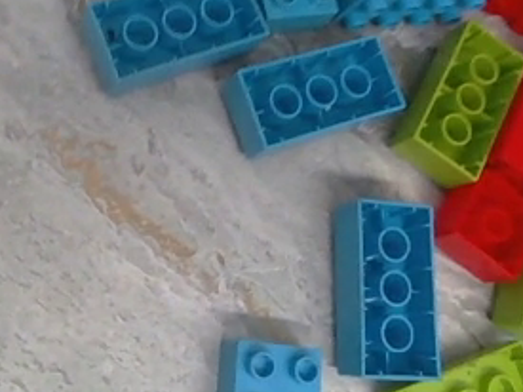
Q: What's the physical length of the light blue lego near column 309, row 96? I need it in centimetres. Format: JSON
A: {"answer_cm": 6.8}
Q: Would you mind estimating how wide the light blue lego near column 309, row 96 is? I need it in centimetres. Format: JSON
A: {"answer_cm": 3.2}
